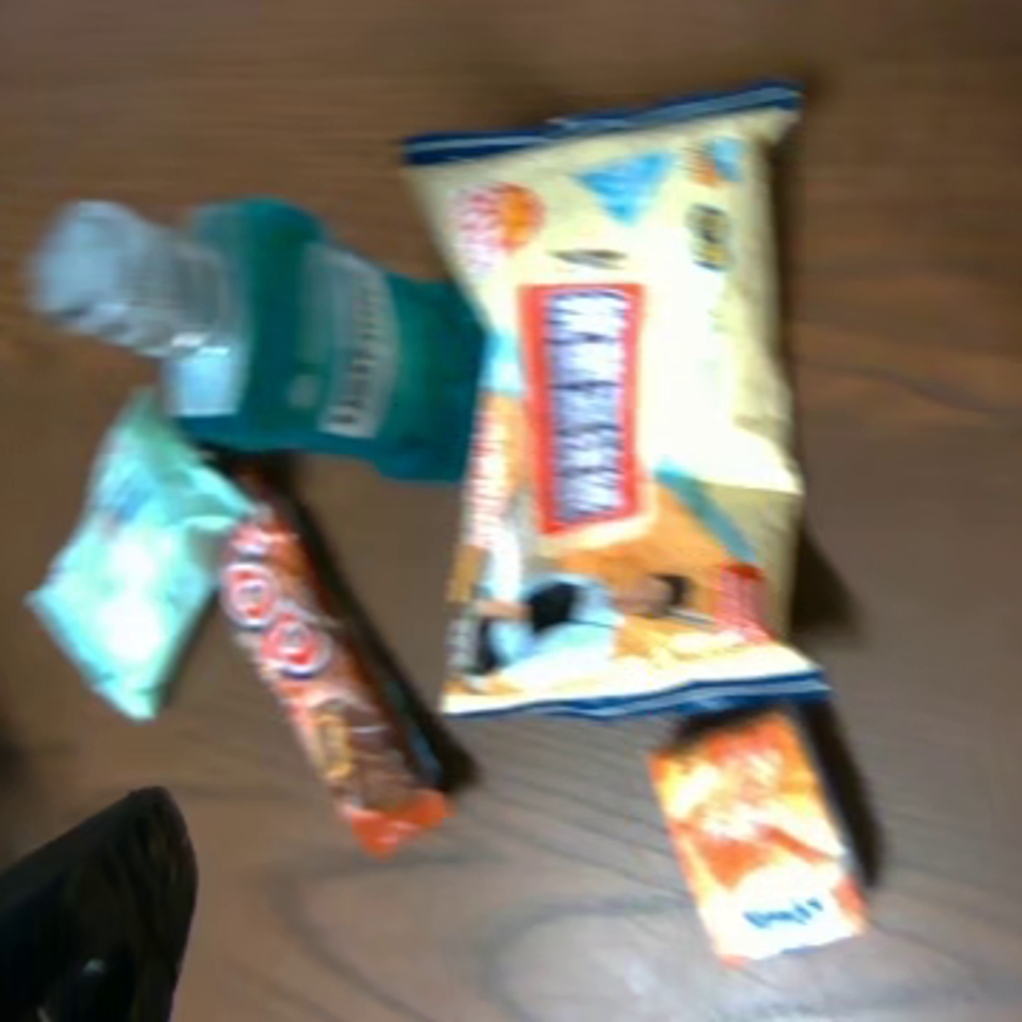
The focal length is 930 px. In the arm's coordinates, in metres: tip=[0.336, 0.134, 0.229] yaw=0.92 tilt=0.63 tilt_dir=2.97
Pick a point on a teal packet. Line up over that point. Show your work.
Teal packet: at (123, 594)
Spot straight below the gripper: (837, 686)
Gap right in the image ≈ -0.290 m
Gap up in the image ≈ 0.031 m
Image right, in the arm's axes = (cos(yaw), sin(yaw)) = (cos(0.92), sin(0.92)) = (0.606, 0.796)
Image up, in the arm's axes = (-sin(yaw), cos(yaw)) = (-0.796, 0.606)
Move = gap right × image right + gap up × image up = -0.290 × (0.606, 0.796) + 0.031 × (-0.796, 0.606) = (-0.200, -0.212) m
Goal = tip + move = (0.336, 0.134) + (-0.200, -0.212) = (0.136, -0.078) m
Length of the move = √((-0.200)² + (-0.212)²) = 0.291 m
Lined up before the move (within 0.02 m)? 0.291 ≥ 0.02, so no
